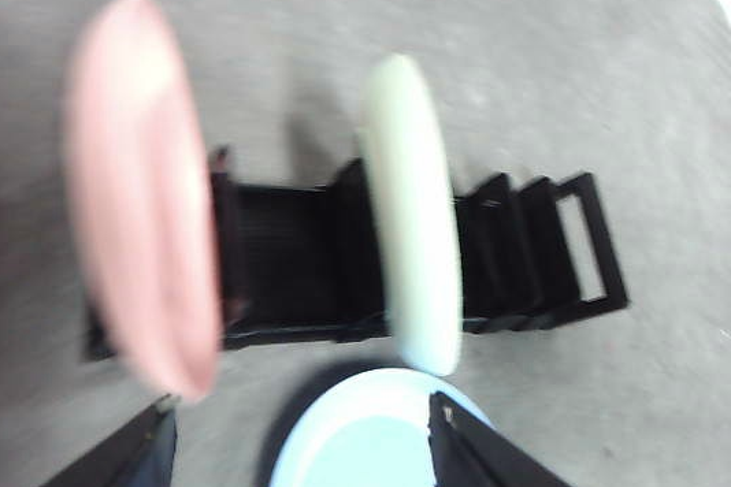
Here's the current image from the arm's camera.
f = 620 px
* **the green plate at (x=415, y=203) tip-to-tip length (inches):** 7.2
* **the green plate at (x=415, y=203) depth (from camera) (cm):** 31.0
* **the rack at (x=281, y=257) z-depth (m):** 0.444
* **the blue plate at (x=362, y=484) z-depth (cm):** 41.8
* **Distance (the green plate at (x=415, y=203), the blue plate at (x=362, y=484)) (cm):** 21.0
